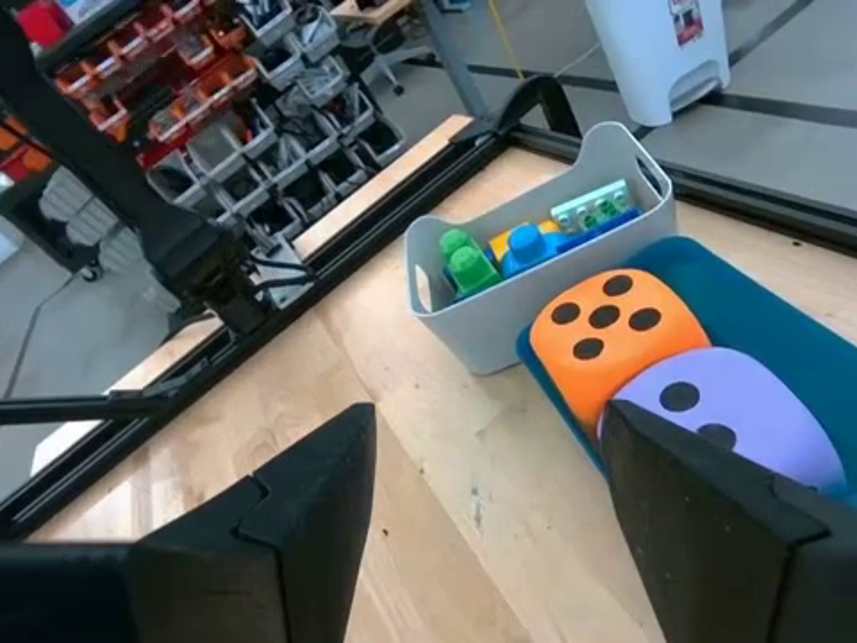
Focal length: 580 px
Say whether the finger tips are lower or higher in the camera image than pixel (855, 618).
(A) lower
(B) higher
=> B
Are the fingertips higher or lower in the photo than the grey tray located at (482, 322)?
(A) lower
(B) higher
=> A
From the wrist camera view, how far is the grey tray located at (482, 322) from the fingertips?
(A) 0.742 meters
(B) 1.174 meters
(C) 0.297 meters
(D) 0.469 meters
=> C
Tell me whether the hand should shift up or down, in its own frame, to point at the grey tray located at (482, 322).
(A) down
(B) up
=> A
